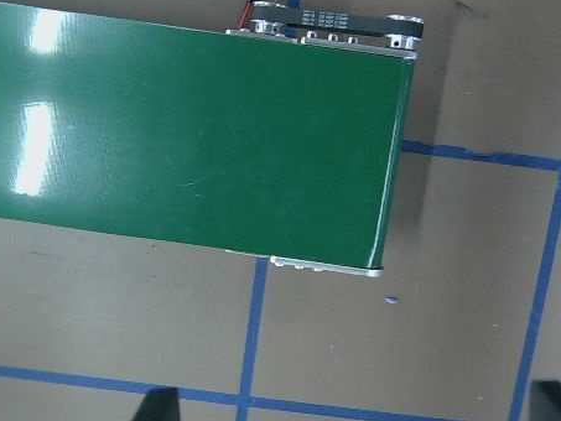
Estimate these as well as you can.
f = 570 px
Input: The surface at <79, 193> is how far from the camera?
Output: 0.414 m
Input: Does the surface at <37, 300> lie beyond 0.8 m of the camera?
Output: nope
Input: quick q: the surface at <104, 419> under 0.23 m from the cam?
Output: nope
Input: closer one? the surface at <35, 276> / the surface at <263, 232>
Output: the surface at <263, 232>
Input: The surface at <540, 176> is how far from the camera?
Output: 0.464 m
Input: What's the distance between the surface at <104, 419> and the surface at <79, 193>?
Output: 0.229 m
